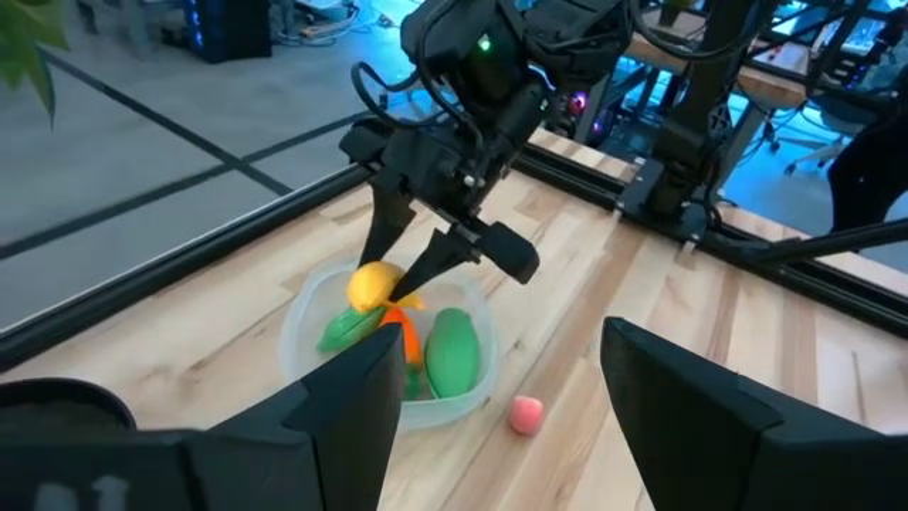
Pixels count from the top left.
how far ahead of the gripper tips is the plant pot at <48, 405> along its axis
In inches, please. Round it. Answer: 4 inches
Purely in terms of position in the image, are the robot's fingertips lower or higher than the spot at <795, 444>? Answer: higher
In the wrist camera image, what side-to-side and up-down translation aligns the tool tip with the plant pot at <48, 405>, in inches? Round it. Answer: left 9 inches and down 4 inches
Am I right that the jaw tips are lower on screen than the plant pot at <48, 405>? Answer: no
